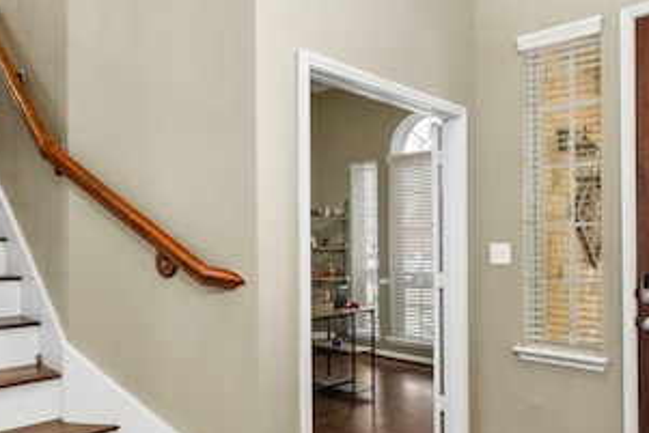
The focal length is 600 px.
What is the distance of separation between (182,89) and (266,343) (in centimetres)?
109

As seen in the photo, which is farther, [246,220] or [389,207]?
[389,207]

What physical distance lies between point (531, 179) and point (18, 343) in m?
2.74

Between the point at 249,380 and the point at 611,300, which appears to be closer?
the point at 249,380

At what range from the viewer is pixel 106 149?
2699 mm

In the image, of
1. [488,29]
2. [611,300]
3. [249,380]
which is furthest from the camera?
[488,29]

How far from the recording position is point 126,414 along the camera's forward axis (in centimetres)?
249

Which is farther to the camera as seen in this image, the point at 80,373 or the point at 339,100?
the point at 339,100

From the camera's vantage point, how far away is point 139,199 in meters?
2.59

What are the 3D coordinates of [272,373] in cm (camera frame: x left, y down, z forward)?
(20, 62, 232)

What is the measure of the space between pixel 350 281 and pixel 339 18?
4672 mm

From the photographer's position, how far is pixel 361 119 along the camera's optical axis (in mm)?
7165

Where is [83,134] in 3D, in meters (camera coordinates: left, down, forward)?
(1.08, -0.36, 2.76)

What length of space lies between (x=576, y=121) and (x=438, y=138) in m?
0.77

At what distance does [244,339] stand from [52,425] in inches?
36.3

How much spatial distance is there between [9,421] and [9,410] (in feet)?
0.14

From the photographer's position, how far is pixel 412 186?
669cm

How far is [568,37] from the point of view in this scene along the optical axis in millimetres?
3184

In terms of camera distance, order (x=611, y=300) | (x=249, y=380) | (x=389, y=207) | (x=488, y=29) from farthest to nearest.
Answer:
1. (x=389, y=207)
2. (x=488, y=29)
3. (x=611, y=300)
4. (x=249, y=380)

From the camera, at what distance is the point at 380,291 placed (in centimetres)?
693

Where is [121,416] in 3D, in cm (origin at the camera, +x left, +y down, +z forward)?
(85, 85, 250)

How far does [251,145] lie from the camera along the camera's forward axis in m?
2.30

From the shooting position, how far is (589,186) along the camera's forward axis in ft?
10.2
